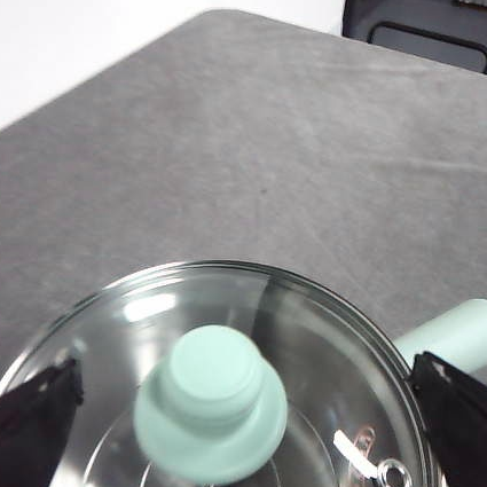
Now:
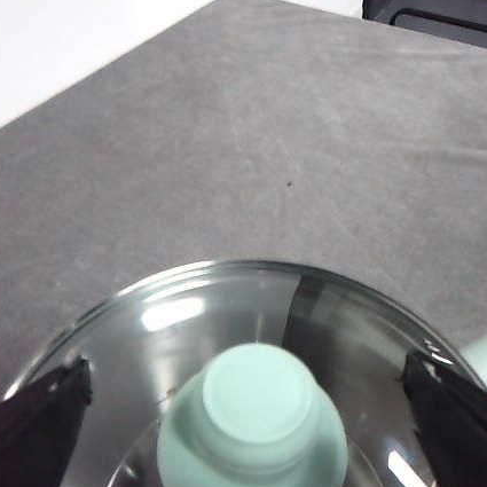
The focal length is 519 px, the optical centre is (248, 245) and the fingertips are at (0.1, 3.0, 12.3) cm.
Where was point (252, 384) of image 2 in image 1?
[209, 356]
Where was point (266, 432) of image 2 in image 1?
[219, 392]
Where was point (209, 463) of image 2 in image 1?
[175, 419]
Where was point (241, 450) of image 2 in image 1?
[200, 406]
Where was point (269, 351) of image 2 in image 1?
[223, 330]
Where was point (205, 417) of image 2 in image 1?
[172, 383]
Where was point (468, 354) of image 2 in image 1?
[403, 342]
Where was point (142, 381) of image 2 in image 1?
[124, 364]
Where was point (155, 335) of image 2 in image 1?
[135, 325]
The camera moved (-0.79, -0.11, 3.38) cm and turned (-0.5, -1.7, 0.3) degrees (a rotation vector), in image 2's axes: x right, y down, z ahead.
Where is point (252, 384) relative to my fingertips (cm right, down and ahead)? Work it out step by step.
In image 1: (209, 356)
Lens distortion: small
Corrected for the turn = (209, 356) rotated by (0.5, 1.7, -0.3) degrees = (225, 351)
Disparity in y = 351 - 384 = -33 px
Pixels from centre = 351 - 245 = 106 px
Depth = (focal length * move down - pixels from centre * move ahead) / disparity = (519 * (-0.11) - 106 * 3.38) / (-33) = (-57.09 - 358.28) / (-33) = -415.37 / (-33) = 12.6 cm
Right of the camera = (x - centre x) * depth / focal length = (252 - 248) * 12.6 / 519 = 0.1 cm
Down from the camera = (y - centre y) * depth / focal length = (384 - 245) * 12.6 / 519 = 3.4 cm
Offset = (right, down, depth) - fingertips = (0.1, 3.4, 12.6) - (0.1, 3.0, 12.3) = (0.0, 0.4, 0.3) cm
Between the fingers? yes
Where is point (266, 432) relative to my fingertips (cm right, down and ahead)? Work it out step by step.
In image 1: (219, 392)
Lens distortion: small
Corrected for the turn = (219, 392) rotated by (0.5, 1.7, -0.3) degrees = (235, 387)
Disparity in y = 387 - 432 = -45 px
Pixels from centre = 387 - 245 = 142 px
Depth = (focal length * move down - pixels from centre * move ahead) / disparity = (519 * (-0.11) - 142 * 3.38) / (-45) = (-57.09 - 479.96) / (-45) = -537.05 / (-45) = 11.9 cm
Right of the camera = (x - centre x) * depth / focal length = (266 - 248) * 11.9 / 519 = 0.4 cm
Down from the camera = (y - centre y) * depth / focal length = (432 - 245) * 11.9 / 519 = 4.3 cm
Offset = (right, down, depth) - fingertips = (0.4, 4.3, 11.9) - (0.1, 3.0, 12.3) = (0.3, 1.3, -0.4) cm
Between the fingers? maybe
